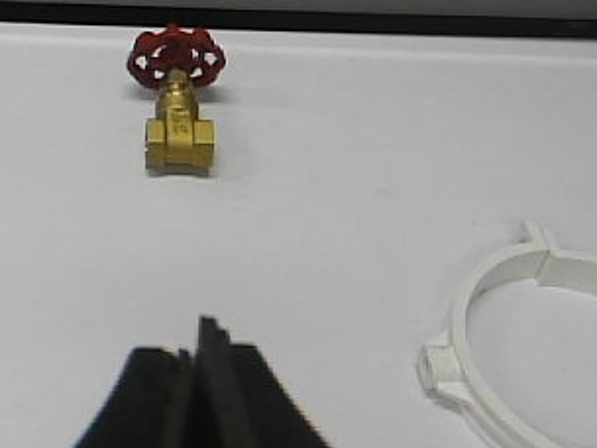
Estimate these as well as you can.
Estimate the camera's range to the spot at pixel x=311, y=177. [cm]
50.1
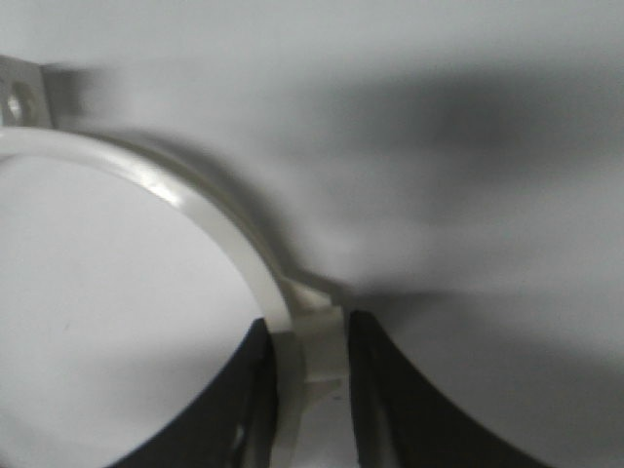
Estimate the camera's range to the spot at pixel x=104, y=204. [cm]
12.9
